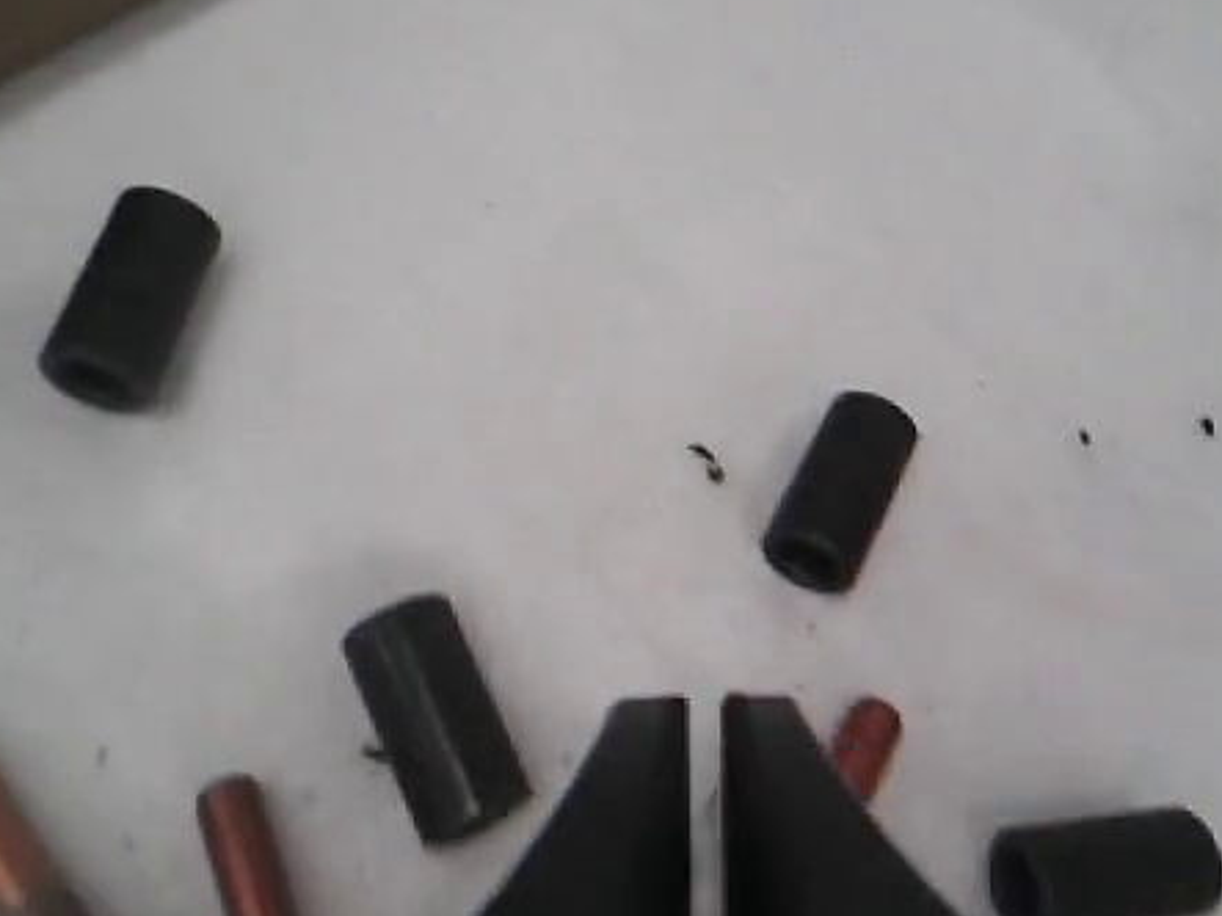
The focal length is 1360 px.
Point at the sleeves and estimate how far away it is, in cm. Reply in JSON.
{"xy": [842, 489], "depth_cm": 23.5}
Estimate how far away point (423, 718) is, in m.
0.197
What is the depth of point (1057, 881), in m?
0.215
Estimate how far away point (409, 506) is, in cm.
22.7
